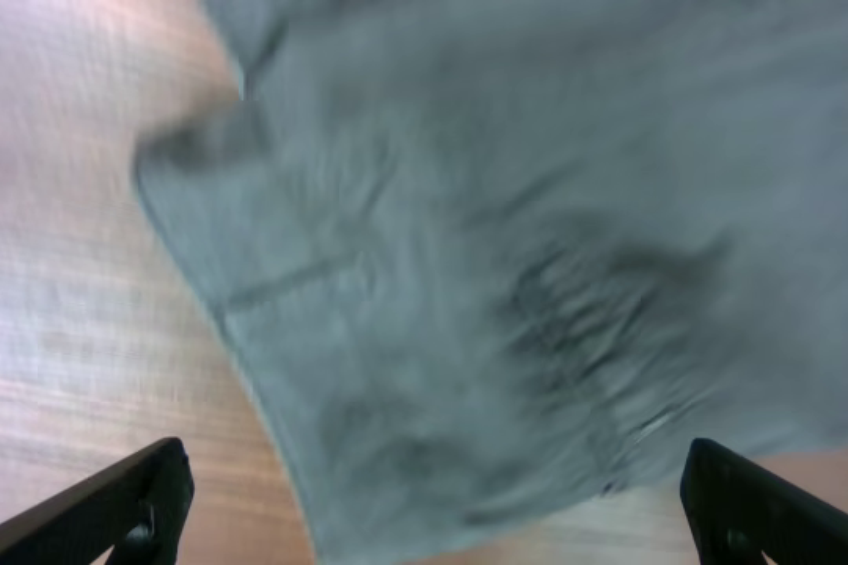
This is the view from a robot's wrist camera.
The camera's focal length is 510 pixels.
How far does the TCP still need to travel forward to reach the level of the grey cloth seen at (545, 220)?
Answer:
About 4.4 in.
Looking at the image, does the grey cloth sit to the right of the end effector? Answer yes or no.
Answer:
Yes
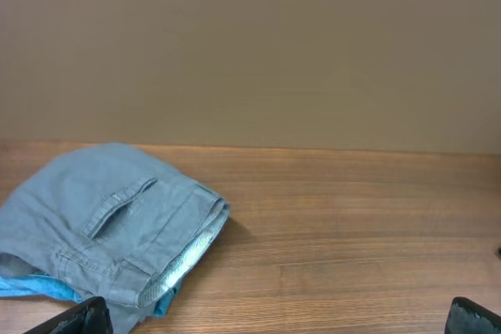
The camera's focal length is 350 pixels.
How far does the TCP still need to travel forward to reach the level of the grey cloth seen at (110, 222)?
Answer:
About 13.2 in.
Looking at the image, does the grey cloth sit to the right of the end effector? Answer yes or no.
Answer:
No
